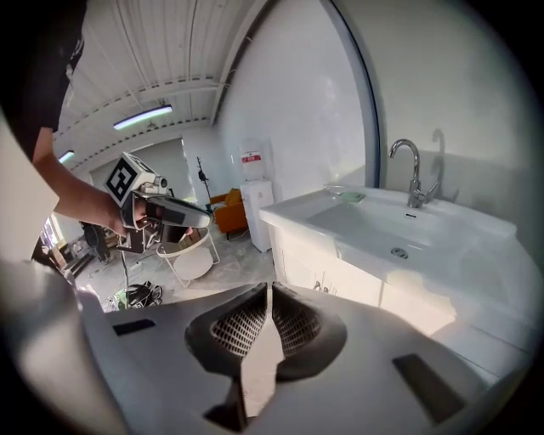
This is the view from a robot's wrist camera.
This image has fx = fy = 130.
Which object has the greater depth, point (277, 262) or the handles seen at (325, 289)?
Point (277, 262)

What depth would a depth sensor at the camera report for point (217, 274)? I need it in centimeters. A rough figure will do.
Approximately 127 centimetres

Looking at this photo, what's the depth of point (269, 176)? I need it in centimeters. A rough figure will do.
Approximately 137 centimetres

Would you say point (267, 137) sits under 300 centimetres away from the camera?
Yes

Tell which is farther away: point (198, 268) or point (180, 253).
Point (198, 268)

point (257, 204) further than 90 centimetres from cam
Yes

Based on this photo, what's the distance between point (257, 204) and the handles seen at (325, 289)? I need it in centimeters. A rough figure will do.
Approximately 109 centimetres

